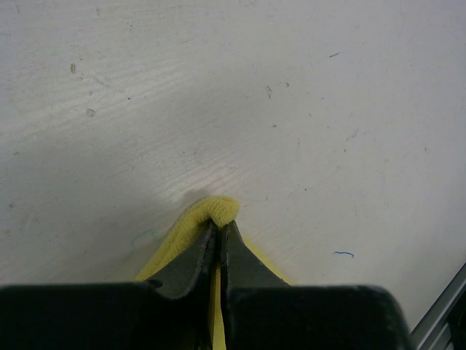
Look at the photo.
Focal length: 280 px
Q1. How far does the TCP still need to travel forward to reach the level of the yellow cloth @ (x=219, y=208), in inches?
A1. Approximately 0.3 in.

